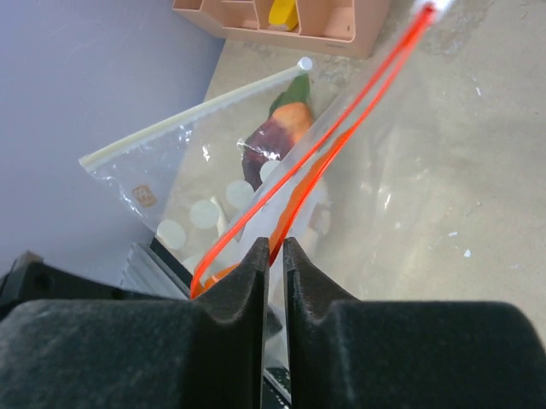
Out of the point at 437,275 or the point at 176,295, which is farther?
the point at 176,295

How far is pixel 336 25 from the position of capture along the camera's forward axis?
0.432 m

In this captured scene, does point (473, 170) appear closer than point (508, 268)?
No

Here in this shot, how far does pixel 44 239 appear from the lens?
0.543 metres

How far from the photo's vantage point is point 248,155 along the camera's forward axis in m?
0.358

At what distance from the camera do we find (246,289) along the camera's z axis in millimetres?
88

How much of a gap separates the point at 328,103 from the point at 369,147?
0.291 ft

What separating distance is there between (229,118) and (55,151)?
0.326m

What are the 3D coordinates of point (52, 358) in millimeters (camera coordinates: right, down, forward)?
(-21, 14, 31)

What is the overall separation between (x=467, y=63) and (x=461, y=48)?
0.019 m

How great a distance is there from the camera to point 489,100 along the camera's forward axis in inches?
12.41

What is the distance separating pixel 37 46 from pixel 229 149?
0.321m

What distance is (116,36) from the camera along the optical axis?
0.499m

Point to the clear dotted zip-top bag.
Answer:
(205,183)

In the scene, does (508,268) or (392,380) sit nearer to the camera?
(392,380)

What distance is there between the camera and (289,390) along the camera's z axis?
1.373 ft

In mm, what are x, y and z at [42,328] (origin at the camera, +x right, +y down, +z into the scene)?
(-23, 12, 33)

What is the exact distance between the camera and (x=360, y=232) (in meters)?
0.382
